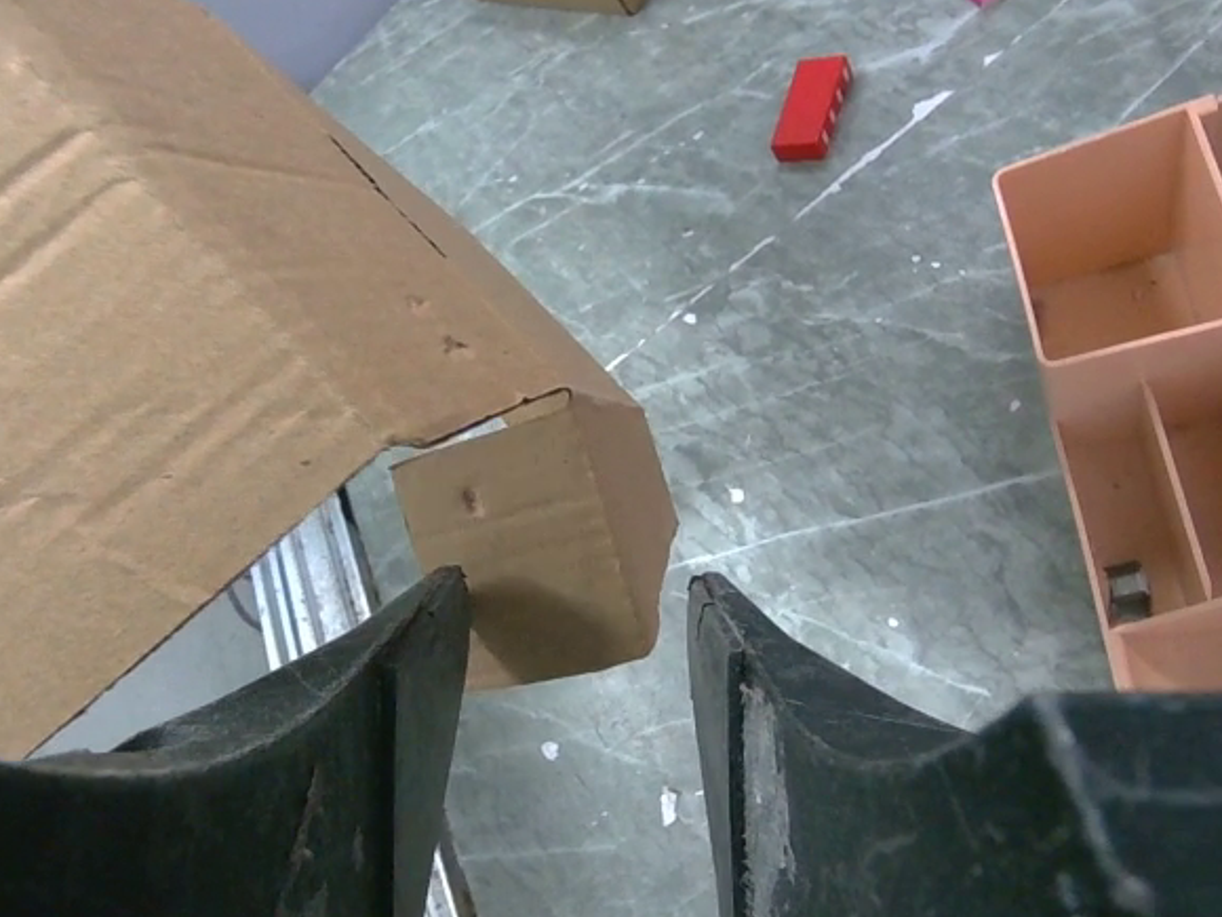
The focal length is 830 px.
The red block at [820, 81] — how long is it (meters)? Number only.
0.062
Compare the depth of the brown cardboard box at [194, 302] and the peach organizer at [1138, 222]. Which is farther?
peach organizer
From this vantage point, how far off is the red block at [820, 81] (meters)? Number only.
0.455
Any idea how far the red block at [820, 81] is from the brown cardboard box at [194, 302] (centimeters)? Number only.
42.3
